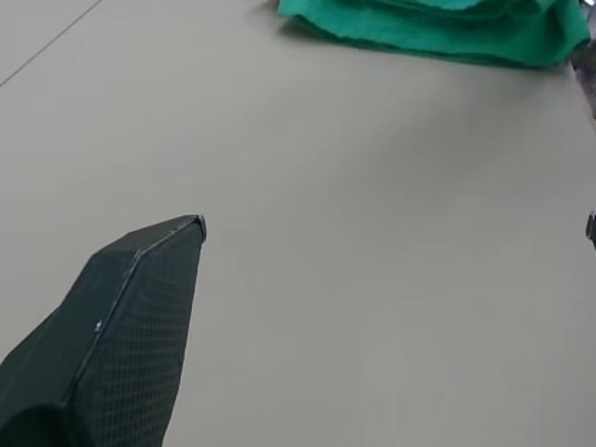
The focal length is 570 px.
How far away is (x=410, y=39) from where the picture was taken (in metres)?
0.408

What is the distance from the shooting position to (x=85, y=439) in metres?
0.060

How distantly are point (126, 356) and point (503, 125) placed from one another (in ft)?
1.036

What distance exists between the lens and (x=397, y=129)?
0.329m

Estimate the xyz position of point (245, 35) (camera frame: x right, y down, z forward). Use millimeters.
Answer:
(-39, -141, 419)

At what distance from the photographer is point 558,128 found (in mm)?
339

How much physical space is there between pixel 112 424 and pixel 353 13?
41.3 centimetres

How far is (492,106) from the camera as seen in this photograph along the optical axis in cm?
35.3

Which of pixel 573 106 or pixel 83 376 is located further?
pixel 573 106

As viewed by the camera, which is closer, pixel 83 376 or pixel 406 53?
pixel 83 376

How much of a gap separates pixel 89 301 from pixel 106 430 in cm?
1.5

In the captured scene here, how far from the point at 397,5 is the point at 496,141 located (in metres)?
0.162

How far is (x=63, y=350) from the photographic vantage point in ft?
0.206

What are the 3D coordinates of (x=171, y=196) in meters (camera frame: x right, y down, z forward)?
(-0.061, -0.013, 0.279)

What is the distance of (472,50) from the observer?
0.396m

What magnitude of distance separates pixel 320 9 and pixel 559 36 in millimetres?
181

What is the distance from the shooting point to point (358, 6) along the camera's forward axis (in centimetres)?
43.4

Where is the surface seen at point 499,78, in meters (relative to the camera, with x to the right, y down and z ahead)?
(0.141, -0.102, 0.382)

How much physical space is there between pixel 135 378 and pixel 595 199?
281 mm

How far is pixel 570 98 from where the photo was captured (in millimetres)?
365
